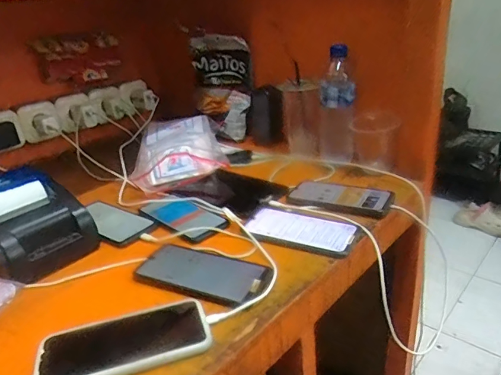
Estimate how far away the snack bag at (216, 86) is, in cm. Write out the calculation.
Opposite edges: (220, 33), (229, 139)
True span ≈ 24.6 cm
Span in the image = √((229 - 220)² + (139 - 33)²) = 106 px
Focal length ≈ 420 px
Depth = focal length · true span / span in the image = 420 · 24.6 / 106 = 97.5 cm
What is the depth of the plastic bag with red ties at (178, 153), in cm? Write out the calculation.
Opposite edges: (129, 177), (220, 147)
True span ≈ 19.6 cm
Span in the image = √((220 - 129)² + (177 - 147)²) = 96 px
Depth = focal length · true span / span in the image = 420 · 19.6 / 96 = 85.8 cm
